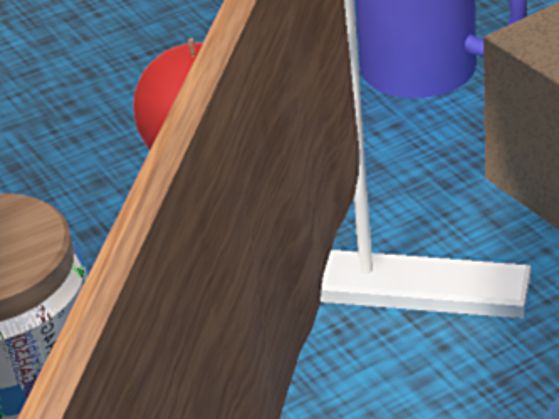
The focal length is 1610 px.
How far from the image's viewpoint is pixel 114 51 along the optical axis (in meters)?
0.998

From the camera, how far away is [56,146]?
92.4cm

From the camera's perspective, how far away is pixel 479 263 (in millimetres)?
792

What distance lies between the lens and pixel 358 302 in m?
0.790

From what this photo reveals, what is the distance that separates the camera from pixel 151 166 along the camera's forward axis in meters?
0.461

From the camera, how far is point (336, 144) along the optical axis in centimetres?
65.7

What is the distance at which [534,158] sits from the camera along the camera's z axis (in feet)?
2.673
